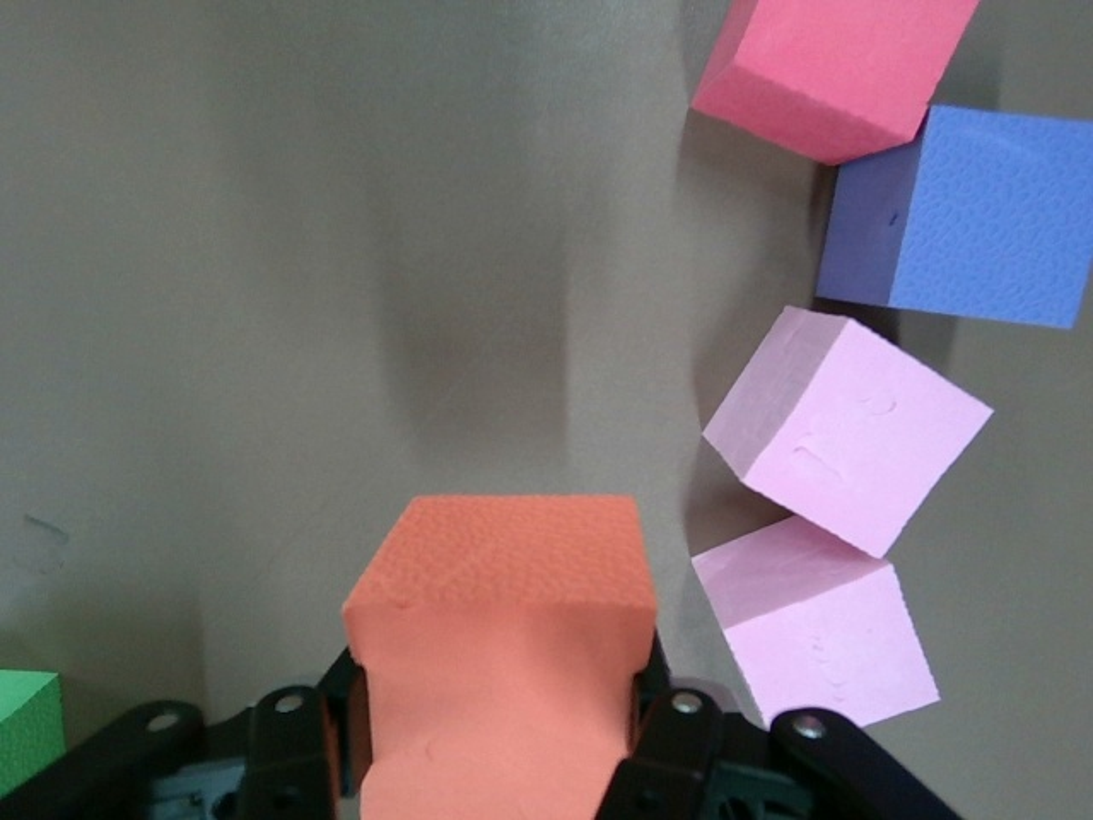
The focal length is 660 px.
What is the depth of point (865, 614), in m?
0.232
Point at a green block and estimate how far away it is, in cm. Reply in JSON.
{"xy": [31, 726], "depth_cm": 28.8}
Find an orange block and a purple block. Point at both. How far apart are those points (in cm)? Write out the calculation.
Orange block: pixel (499, 615), depth ≈ 12.7 cm
Purple block: pixel (810, 610), depth ≈ 23.1 cm
Offset across the image ≈ 10.5 cm
Depth offset = 23.1 - 12.7 = 10.4 cm
Total distance = √(offset across the image² + depth offset²) = √(10.5² + 10.4²) = 14.8 cm
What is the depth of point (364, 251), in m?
0.259
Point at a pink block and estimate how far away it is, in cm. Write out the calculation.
Pixel: (841, 427)
Opposite edges: (746, 367), (931, 487)
Apparent size = √((931 - 746)² + (487 - 367)²) = 221 px
Physical size ≈ 7.8 cm
Depth = focal length · physical size / apparent size = 660 · 7.8 / 221 = 23.3 cm
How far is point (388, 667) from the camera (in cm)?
13.0
